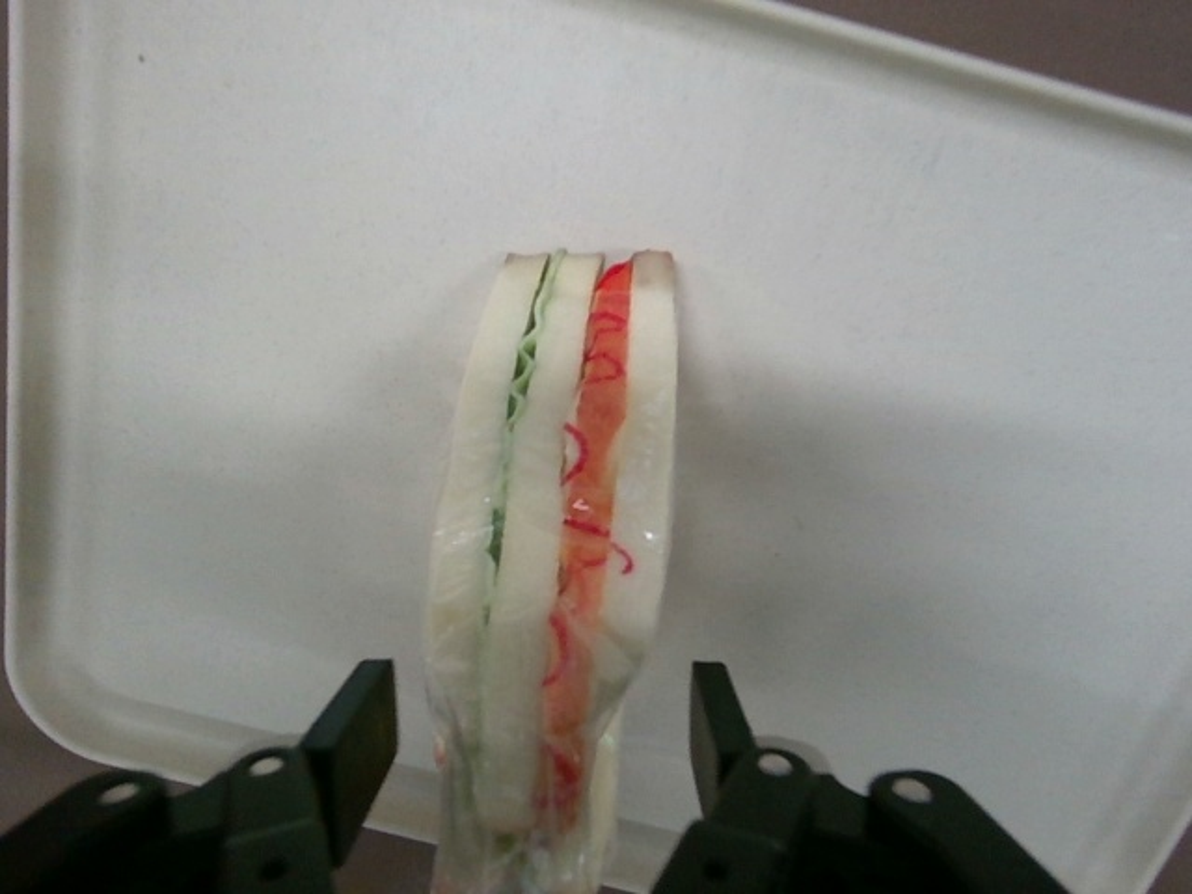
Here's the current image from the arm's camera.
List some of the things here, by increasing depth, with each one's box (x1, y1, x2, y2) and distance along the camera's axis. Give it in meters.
wrapped sandwich: [427, 251, 676, 894], 0.141 m
white plastic tray: [7, 0, 1192, 894], 0.212 m

